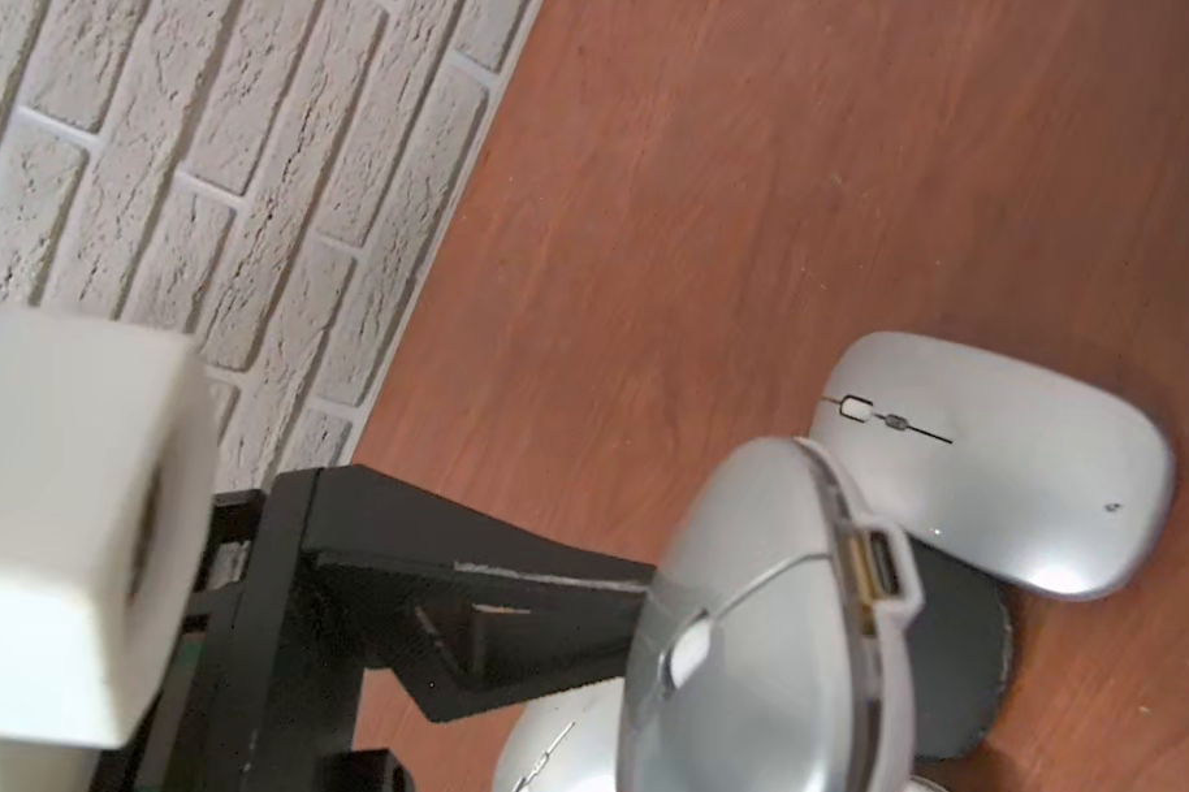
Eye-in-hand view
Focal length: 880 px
Question: How wide is the mouse located at x=1021, y=467 where the fingers would close on it?
Answer: 5.8 cm

Question: Depth reading at the mouse located at x=1021, y=467?
Answer: 25.1 cm

